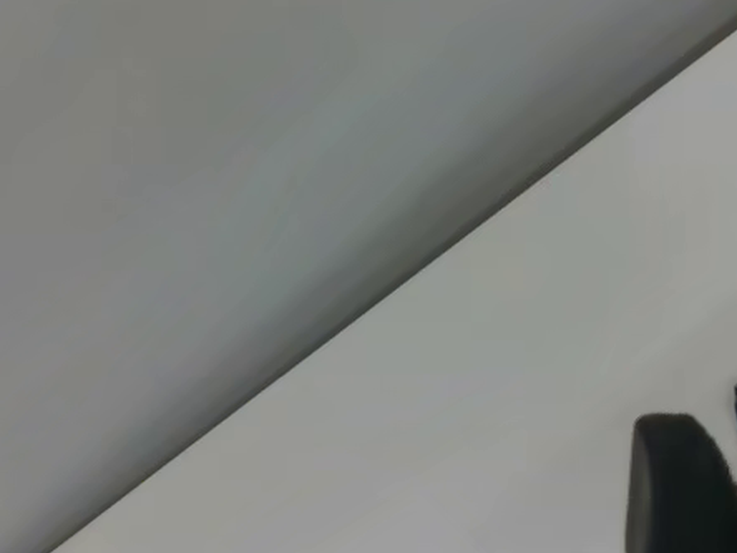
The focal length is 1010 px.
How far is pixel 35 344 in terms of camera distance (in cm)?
49.1

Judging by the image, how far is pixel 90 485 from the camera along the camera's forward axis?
2.000ft

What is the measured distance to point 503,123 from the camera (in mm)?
520

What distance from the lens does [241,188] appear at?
18.46 inches

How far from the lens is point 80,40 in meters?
0.369

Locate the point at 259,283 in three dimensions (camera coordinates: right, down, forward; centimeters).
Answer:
(-5.6, 0.3, 53.2)

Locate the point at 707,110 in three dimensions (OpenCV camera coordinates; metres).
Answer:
(0.154, -0.075, 0.453)

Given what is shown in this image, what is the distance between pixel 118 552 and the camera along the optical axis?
21.78 inches

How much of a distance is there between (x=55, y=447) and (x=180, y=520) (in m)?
0.084

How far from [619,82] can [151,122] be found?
0.840 feet

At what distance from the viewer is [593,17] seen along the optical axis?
48.6cm

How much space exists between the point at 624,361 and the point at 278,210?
0.180 m

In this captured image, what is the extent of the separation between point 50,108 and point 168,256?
4.44 inches

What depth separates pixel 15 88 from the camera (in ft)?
1.224

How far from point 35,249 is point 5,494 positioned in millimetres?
196

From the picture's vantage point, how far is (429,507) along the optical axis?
44.9 centimetres

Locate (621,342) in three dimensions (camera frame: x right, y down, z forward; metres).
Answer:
(0.107, 0.028, 0.427)

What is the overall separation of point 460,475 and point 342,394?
8.6 centimetres
